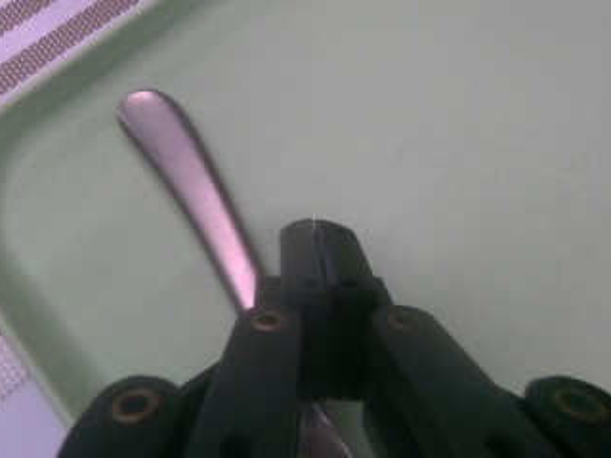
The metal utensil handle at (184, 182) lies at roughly 11.9 centimetres from the camera.
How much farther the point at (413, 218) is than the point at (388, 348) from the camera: 5.8 centimetres.
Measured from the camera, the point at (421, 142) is 13.0 centimetres away.
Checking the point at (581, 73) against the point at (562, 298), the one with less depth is the point at (562, 298).
